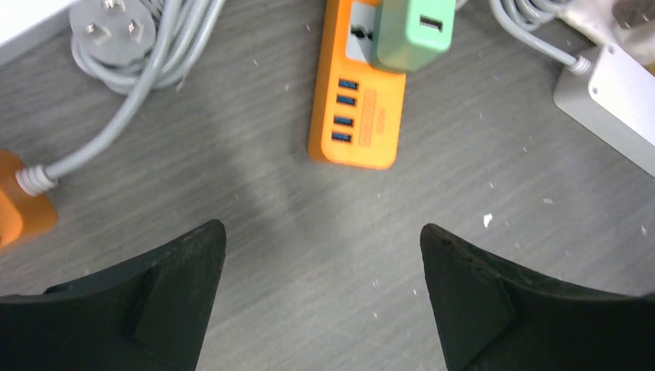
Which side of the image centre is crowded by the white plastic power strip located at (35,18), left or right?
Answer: left
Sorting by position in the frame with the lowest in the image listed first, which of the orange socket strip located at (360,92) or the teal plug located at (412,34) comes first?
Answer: the orange socket strip
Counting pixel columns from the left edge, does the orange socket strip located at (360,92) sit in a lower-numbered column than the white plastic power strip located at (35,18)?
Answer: no
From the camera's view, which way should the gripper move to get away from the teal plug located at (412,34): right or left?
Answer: left
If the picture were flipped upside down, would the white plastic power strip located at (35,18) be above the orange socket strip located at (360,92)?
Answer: no
